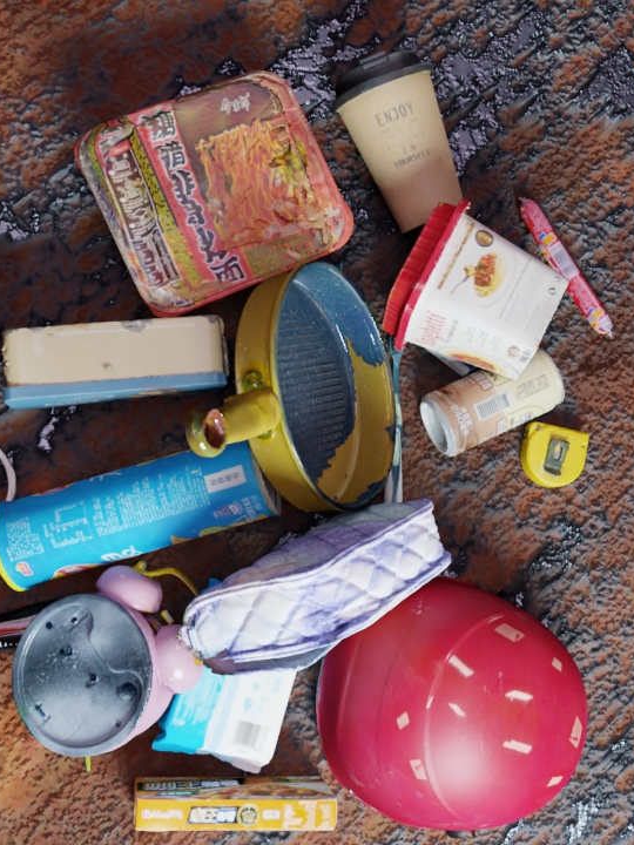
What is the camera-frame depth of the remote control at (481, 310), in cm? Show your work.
Edge pixels: (482, 225), (438, 355)
Real size across the line of sight ≈ 12.3 cm
Size in pixels = √((482 - 438)² + (355 - 225)²) = 137 px
Focal length ≈ 1080 px
Distance from the camera = focal length × real size / size in pixels = 1080 × 12.3 / 137 = 97.0 cm
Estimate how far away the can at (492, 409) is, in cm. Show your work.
Edge pixels: (426, 432), (559, 370)
Real size across the line of sight ≈ 12.8 cm
Size in pixels = √((559 - 426)² + (432 - 370)²) = 147 px
Distance from the camera = focal length × real size / size in pixels = 1080 × 12.8 / 147 = 94.0 cm
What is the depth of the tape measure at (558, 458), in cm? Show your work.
Edge pixels: (519, 453), (587, 453)
Real size across the line of sight ≈ 6.0 cm
Size in pixels = 587 - 519 = 68 px
Distance from the camera = focal length × real size / size in pixels = 1080 × 6.0 / 68 = 95.3 cm
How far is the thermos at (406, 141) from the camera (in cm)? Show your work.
Edge pixels: (370, 56), (451, 204)
Real size across the line of sight ≈ 14.6 cm
Size in pixels = √((451 - 370)² + (204 - 56)²) = 169 px
Distance from the camera = focal length × real size / size in pixels = 1080 × 14.6 / 169 = 93.3 cm
